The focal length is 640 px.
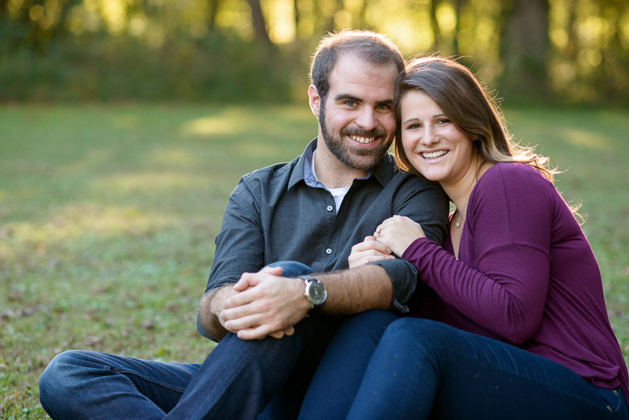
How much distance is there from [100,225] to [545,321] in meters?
7.35

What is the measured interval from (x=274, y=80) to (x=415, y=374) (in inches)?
933

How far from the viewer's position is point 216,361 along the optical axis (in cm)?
254

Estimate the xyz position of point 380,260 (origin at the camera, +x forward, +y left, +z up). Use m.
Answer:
(2.89, -0.30, -0.23)

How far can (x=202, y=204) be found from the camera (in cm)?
1042

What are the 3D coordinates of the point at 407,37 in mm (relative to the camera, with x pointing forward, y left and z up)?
(46594, -6846, 12632)

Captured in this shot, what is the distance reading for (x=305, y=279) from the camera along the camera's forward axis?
2674 mm

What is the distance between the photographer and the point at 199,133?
61.2 feet

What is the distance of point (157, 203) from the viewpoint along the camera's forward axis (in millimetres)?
10500

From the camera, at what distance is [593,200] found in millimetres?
10273

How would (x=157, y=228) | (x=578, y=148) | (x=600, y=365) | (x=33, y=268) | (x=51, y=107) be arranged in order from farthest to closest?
(x=51, y=107) → (x=578, y=148) → (x=157, y=228) → (x=33, y=268) → (x=600, y=365)

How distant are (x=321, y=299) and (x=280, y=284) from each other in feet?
0.59

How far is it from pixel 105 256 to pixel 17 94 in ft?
56.7

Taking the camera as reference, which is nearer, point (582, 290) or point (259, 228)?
point (582, 290)

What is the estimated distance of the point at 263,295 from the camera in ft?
8.53

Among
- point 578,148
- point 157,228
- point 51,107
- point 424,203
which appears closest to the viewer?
point 424,203

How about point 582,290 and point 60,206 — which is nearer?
point 582,290

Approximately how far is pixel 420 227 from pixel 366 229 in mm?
339

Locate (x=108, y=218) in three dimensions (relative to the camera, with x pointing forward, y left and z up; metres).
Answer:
(9.31, 3.02, -0.12)

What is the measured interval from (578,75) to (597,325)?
25204 mm

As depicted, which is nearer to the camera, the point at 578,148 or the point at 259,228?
the point at 259,228

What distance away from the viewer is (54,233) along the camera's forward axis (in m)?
8.37

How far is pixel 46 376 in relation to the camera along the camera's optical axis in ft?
9.92
